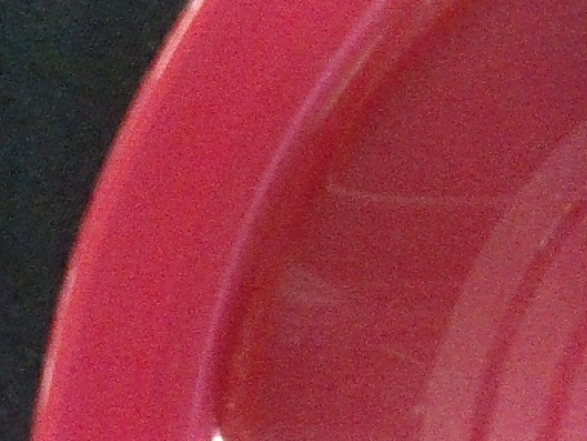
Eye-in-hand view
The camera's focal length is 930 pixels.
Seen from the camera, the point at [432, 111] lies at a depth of 9.9 cm.
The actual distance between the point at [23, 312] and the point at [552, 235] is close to 5.7 cm.
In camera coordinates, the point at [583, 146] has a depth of 10.0 cm.
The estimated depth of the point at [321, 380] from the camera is 10.0 cm.
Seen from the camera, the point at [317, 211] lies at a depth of 9.9 cm.
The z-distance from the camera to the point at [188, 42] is 8.4 cm.
